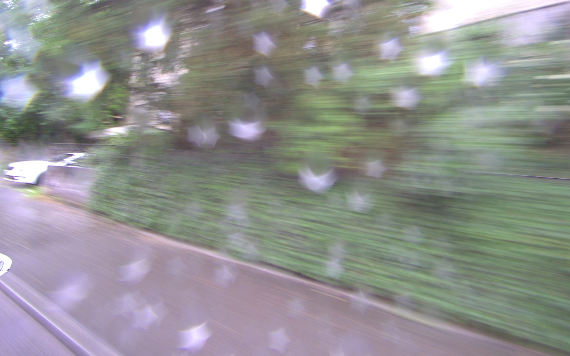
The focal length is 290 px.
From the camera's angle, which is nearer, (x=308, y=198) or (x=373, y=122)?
(x=308, y=198)

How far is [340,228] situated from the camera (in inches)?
159

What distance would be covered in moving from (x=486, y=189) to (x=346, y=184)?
1759mm

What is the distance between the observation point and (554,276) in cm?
296

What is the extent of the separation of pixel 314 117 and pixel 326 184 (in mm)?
998

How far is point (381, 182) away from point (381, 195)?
0.87 feet

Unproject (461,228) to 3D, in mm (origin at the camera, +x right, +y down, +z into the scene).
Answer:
(1979, 464, 3312)

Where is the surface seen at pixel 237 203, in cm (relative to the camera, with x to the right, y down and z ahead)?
(-83, 29, 496)

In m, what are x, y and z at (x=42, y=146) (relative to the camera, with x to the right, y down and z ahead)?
(-12.95, -2.00, 15.59)

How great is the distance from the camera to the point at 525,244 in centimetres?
305

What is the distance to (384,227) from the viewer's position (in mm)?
3763

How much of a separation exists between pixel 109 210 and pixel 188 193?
238 centimetres

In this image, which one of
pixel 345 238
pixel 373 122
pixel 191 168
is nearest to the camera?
pixel 345 238

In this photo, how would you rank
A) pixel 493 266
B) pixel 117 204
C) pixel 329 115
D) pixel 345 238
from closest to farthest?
pixel 493 266 < pixel 345 238 < pixel 329 115 < pixel 117 204

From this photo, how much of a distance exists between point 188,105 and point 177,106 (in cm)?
39

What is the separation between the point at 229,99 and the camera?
4281 mm

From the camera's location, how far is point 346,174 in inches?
176

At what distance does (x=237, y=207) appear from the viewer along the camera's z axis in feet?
16.2

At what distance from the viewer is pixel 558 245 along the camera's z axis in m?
2.98

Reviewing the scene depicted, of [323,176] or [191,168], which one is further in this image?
[191,168]

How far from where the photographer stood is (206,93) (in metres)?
4.02

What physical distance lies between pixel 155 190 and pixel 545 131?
7709 mm
